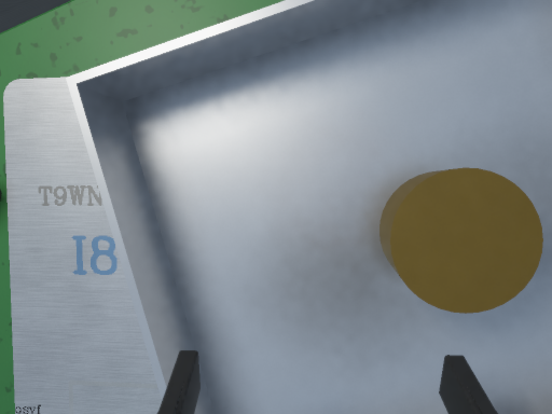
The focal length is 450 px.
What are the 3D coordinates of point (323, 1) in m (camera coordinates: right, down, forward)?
(0.019, -0.081, 0.175)

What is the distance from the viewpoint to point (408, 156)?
0.690ft

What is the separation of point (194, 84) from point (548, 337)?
0.207 metres

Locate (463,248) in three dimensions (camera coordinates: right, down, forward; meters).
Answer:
(0.072, 0.016, 0.172)

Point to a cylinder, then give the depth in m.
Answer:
(461, 238), 0.171 m

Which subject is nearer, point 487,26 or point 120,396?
point 487,26

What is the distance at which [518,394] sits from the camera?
0.688ft

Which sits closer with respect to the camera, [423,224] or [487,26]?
[423,224]

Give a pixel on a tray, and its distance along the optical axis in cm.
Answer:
(299, 191), 21.7 cm

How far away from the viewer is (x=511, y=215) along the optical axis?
169 mm

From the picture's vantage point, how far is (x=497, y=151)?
205 mm

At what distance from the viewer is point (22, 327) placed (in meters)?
0.242

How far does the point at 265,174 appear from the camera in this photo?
21.9 centimetres

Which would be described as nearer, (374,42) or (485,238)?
(485,238)

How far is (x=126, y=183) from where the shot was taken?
204mm

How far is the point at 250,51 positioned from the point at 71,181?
0.116m

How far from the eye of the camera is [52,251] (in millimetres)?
238

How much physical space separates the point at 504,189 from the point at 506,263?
0.028 meters

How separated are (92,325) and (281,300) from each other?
10.3 cm
